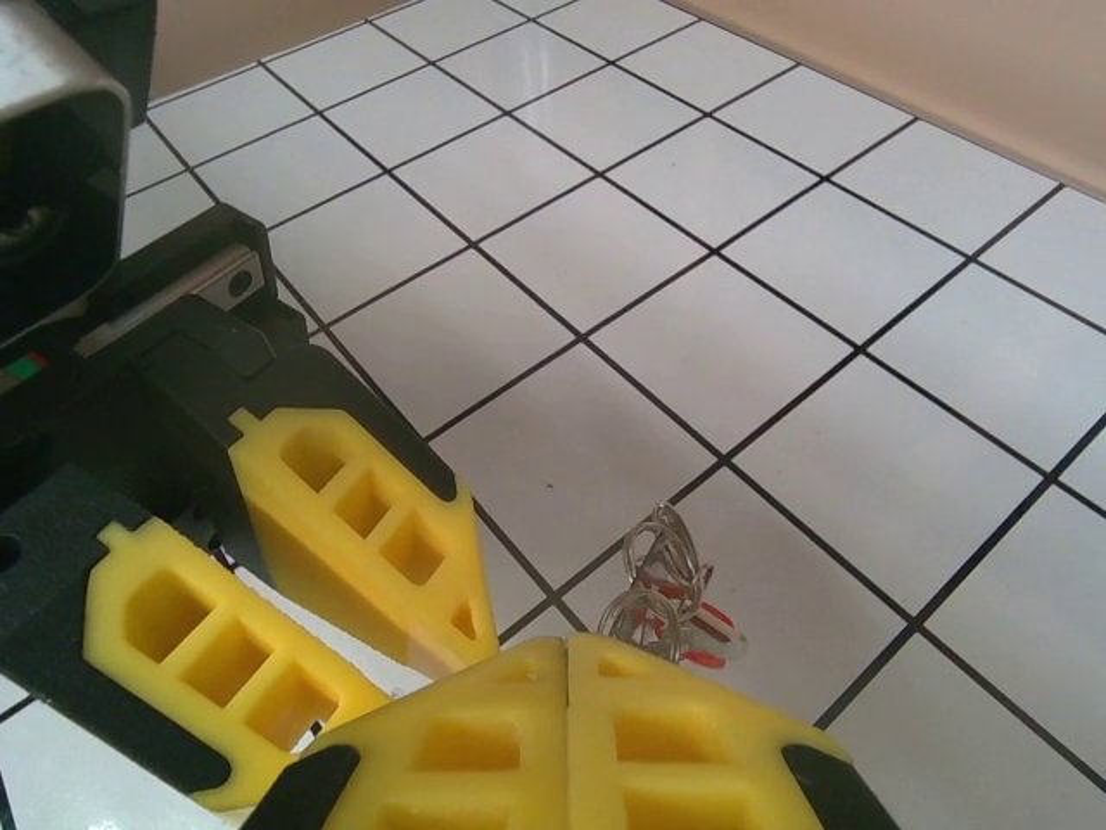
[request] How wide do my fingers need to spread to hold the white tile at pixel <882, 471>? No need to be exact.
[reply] About 9 cm.
